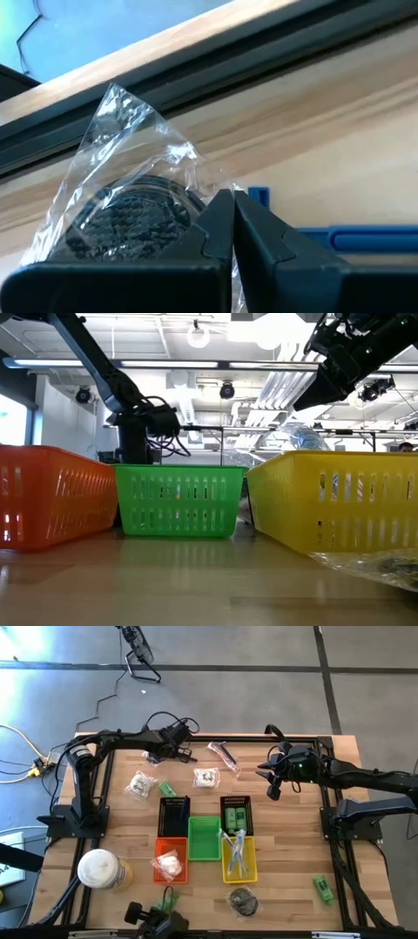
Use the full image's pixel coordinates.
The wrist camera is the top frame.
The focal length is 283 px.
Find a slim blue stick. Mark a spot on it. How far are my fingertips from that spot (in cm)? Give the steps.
Where the fingertips would meet: pixel (230, 208), depth ≈ 11.0 cm
Slim blue stick: pixel (385, 236), depth ≈ 10.4 cm
Ahead = object depth − fingertip depth = 10.4 − 11.0 = -0.6 cm
Right of the fingertips ≈ 5.7 cm
Down from the fingertips ≈ 1.0 cm
Straight-line distance = √(ahead² + right² + down²) = √((-0.6)² + 5.7² + 1.0²) = 5.8 cm
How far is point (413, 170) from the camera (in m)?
0.107
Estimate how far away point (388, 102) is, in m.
0.112
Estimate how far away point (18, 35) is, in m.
1.283
